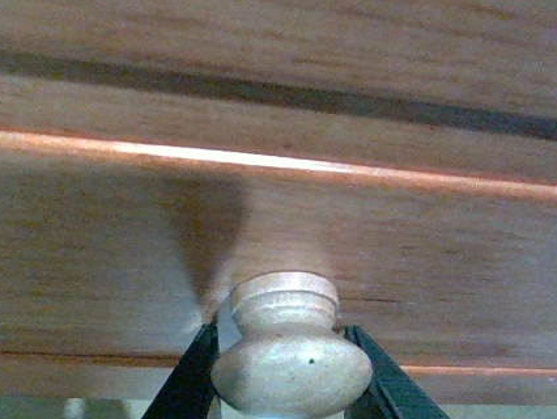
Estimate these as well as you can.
1. Looking at this photo, is pixel x=532, y=314 or pixel x=471, y=236 farther from where the picture was taken?
pixel x=532, y=314
2. I want to know how far pixel x=434, y=190 is from the camera. Use metres.
around 0.067 m
3. How far from pixel x=349, y=248 is pixel x=532, y=314 (metres)?
around 0.050 m
4. What is the distance between pixel x=497, y=157 and pixel x=434, y=190, measured point to point (metres)?
around 0.008 m
